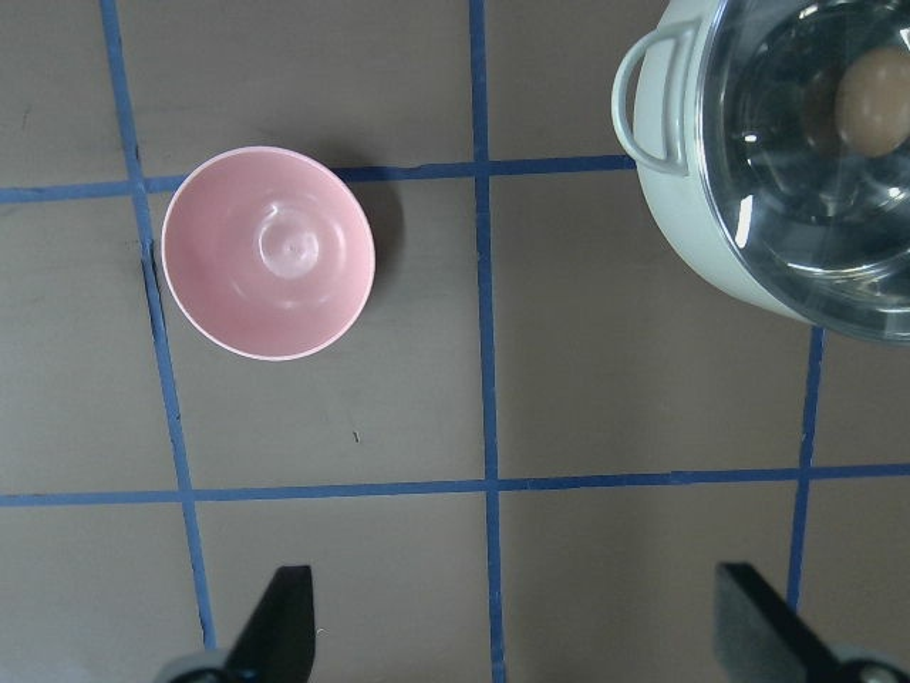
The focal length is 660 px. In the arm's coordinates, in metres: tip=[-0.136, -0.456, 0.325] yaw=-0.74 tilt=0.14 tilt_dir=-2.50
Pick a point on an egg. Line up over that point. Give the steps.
Egg: pixel (873, 91)
Spot straight below the gripper: (487, 316)
Offset right in the picture ≈ 0.213 m
Offset up in the picture ≈ 0.142 m
Picture right, in the arm's axes = (cos(yaw), sin(yaw)) = (cos(-0.74), sin(-0.74)) = (0.738, -0.674)
Picture up, in the arm's axes = (-sin(yaw), cos(yaw)) = (0.674, 0.738)
Move = offset right × picture right + offset up × picture up = 0.213 × (0.738, -0.674) + 0.142 × (0.674, 0.738) = (0.253, -0.039) m
Goal = tip + move = (-0.136, -0.456) + (0.253, -0.039) = (0.117, -0.495) m
Length of the move = √(0.253² + (-0.039)²) = 0.256 m
Already lined up (within 0.02 m)? 0.256 ≥ 0.02, so no
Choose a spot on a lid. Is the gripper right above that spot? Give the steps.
Lid: pixel (804, 93)
Spot straight below the gripper: (487, 316)
Offset right in the picture ≈ 0.184 m
Offset up in the picture ≈ 0.144 m
Picture right, in the arm's axes = (cos(yaw), sin(yaw)) = (cos(-0.74), sin(-0.74)) = (0.738, -0.674)
Picture up, in the arm's axes = (-sin(yaw), cos(yaw)) = (0.674, 0.738)
Move = offset right × picture right + offset up × picture up = 0.184 × (0.738, -0.674) + 0.144 × (0.674, 0.738) = (0.233, -0.018) m
Goal = tip + move = (-0.136, -0.456) + (0.233, -0.018) = (0.097, -0.474) m
Length of the move = √(0.233² + (-0.018)²) = 0.234 m
Lined up (within 0.02 m)? 0.234 ≥ 0.02, so no
